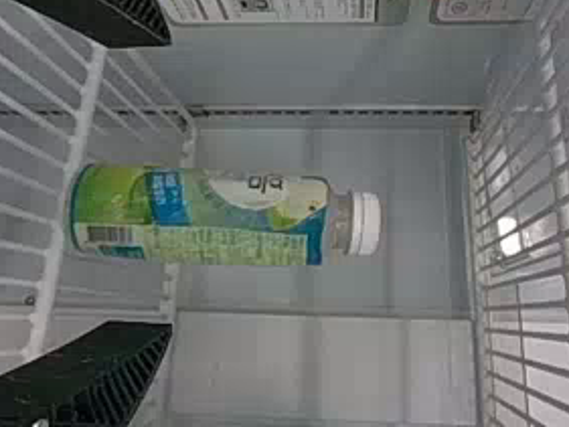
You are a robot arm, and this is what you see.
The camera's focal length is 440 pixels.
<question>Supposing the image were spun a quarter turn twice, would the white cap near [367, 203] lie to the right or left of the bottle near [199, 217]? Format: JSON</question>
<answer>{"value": "left"}</answer>
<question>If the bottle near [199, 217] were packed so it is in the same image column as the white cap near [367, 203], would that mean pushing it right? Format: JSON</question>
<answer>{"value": "yes"}</answer>
